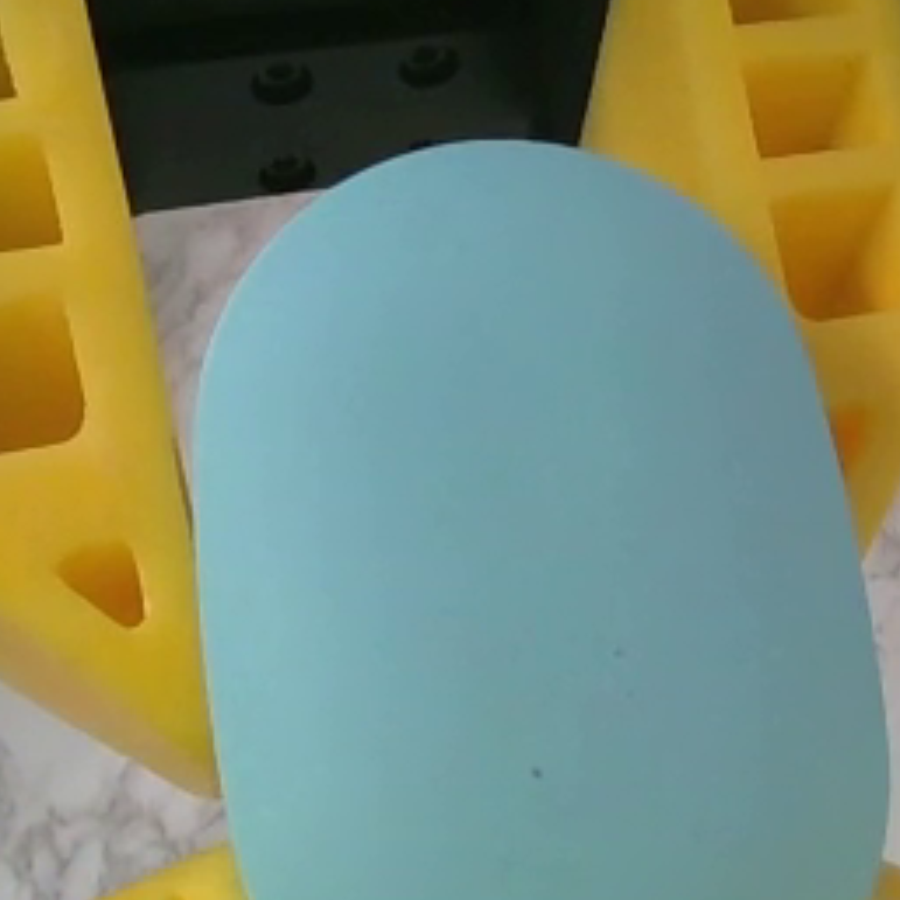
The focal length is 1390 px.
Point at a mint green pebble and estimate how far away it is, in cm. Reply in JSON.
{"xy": [541, 653], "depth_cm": 7.8}
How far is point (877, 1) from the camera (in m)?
0.110
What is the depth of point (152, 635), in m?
0.089
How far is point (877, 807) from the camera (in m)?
0.078
